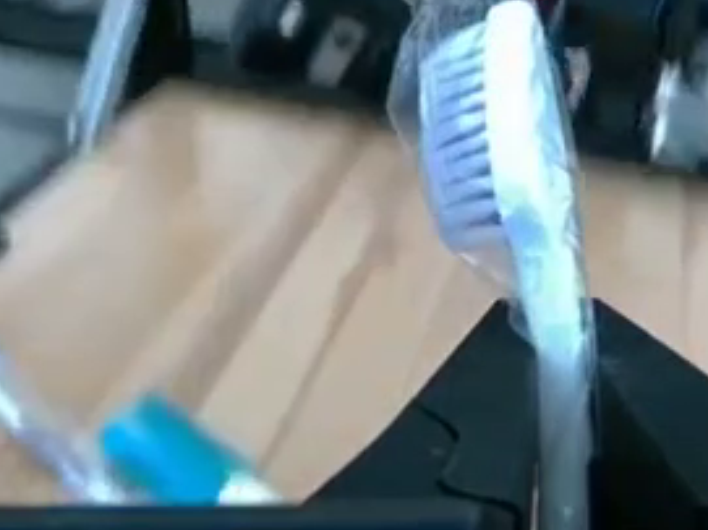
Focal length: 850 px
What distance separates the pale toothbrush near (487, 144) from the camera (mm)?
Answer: 95 millimetres
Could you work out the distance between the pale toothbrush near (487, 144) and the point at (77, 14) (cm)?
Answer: 74.4 centimetres
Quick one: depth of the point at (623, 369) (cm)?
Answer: 8.0 centimetres
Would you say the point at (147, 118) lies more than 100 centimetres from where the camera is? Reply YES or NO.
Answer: NO
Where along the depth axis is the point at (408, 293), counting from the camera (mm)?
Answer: 504 millimetres
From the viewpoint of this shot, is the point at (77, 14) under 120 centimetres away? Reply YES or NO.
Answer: YES
